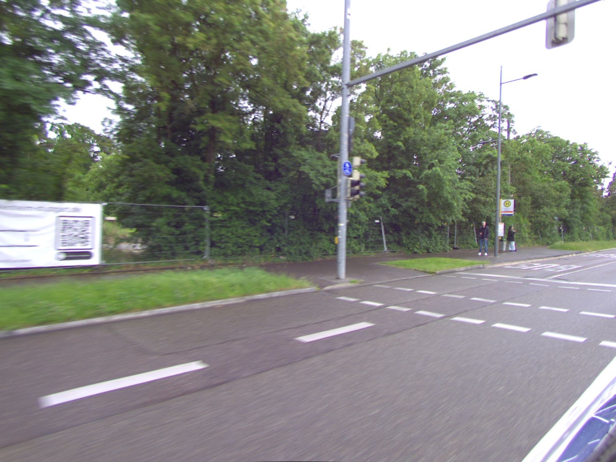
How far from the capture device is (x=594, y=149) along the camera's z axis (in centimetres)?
4660

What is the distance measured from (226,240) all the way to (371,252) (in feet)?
27.0

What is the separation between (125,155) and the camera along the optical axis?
553 inches

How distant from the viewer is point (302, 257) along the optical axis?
15.9 m

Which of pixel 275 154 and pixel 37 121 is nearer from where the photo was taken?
pixel 37 121

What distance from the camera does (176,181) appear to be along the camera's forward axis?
14593 millimetres

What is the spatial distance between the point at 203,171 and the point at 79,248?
434 cm

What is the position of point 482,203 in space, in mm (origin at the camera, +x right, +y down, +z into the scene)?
(11906, -1796, 26495)

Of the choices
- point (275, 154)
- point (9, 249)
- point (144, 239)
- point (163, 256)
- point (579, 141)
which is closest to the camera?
point (9, 249)

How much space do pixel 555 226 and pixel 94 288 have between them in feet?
138

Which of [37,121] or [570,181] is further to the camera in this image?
[570,181]

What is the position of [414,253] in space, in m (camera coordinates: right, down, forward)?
(5.74, 1.18, 20.97)

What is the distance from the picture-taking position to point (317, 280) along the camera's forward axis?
11.0 m

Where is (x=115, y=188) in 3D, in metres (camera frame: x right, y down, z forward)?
(-7.36, -1.57, 14.39)

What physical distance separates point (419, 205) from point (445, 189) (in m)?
1.58

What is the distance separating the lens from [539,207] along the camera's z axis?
38812 millimetres

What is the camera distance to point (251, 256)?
14.5 metres

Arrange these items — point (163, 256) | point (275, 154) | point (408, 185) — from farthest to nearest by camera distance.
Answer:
point (408, 185), point (275, 154), point (163, 256)

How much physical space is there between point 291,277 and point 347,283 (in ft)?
5.87

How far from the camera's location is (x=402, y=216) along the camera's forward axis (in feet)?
67.3

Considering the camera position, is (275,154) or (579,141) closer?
(275,154)

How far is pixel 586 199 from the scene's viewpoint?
47116 millimetres

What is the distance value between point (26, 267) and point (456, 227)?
2500 cm
